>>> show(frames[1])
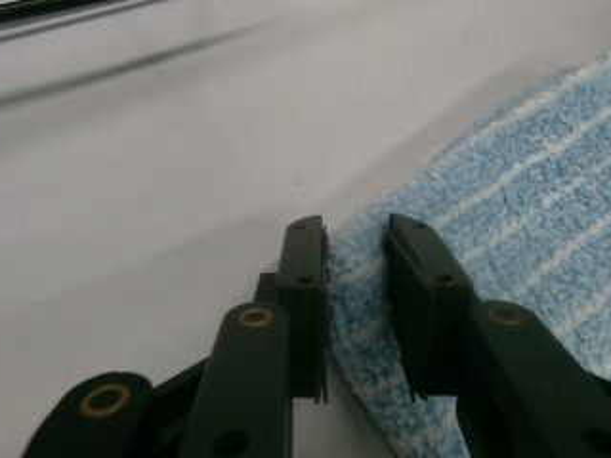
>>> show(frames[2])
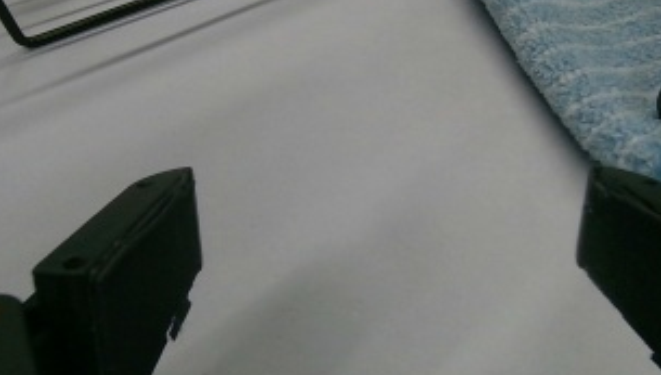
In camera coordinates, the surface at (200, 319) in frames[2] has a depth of 14 cm.
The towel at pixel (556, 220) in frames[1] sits 10 cm from the camera.
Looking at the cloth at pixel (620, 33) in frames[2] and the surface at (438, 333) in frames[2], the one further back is the cloth at pixel (620, 33) in frames[2].
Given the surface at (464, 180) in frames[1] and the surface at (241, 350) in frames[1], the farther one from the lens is the surface at (464, 180) in frames[1].
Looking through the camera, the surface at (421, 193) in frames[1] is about 10 cm away.
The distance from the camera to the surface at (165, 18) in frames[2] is 21 cm.
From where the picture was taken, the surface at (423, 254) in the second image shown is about 15 cm away.
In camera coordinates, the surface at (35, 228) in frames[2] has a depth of 15 cm.
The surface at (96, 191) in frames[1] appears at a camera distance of 11 cm.
